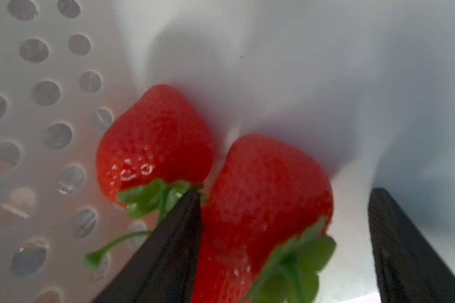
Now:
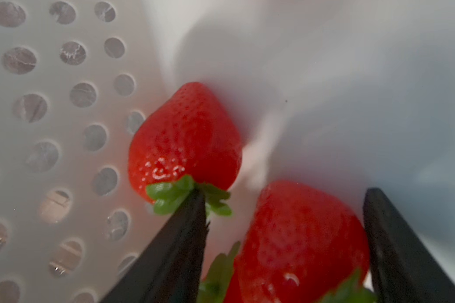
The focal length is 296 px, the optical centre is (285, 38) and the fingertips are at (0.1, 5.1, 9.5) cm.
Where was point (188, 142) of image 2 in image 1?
[153, 140]
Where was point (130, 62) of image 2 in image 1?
[97, 59]
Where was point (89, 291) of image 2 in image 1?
[56, 290]
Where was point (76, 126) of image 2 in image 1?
[38, 125]
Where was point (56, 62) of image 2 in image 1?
[15, 56]
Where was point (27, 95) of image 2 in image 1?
out of view
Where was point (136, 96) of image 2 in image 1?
[104, 95]
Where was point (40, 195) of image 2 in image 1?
[0, 197]
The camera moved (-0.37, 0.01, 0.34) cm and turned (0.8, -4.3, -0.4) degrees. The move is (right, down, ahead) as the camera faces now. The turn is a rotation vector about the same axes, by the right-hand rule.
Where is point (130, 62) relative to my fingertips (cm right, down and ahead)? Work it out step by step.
Match in image 1: (97, 59)
Lens distortion: small
Corrected for the turn = (97, 59) rotated by (-0.8, 4.3, 0.4) degrees = (126, 61)
Shift in x = 126 - 130 = -4 px, too small to triangulate
Estimated depth ≈ 12.5 cm
Right of the camera = (x - centre x) · depth / focal length = (130 - 285) · 12.5 / 296 = -6.5 cm
Down from the camera = (y - centre y) · depth / focal length = (62 - 38) · 12.5 / 296 = 1.0 cm
Offset = (right, down, depth) - fingertips = (-6.5, 1.0, 12.5) - (0.1, 5.1, 9.5) = (-6.6, -4.1, 3.0) cm
Between the fingers? no
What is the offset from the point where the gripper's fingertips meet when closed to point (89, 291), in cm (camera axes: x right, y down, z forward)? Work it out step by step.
Match in image 1: (56, 290)
Lens distortion: small
Corrected for the turn = (56, 290) rotated by (-0.8, 4.3, 0.4) degrees = (86, 282)
Shift in y = 282 - 291 = -9 px, too small to triangulate
Estimated depth ≈ 9.2 cm
Right of the camera ≈ -6.1 cm
Down from the camera ≈ 7.4 cm
Offset = (right, down, depth) - fingertips = (-6.1, 7.4, 9.2) - (0.1, 5.1, 9.5) = (-6.2, 2.3, -0.3) cm
Between the fingers? no
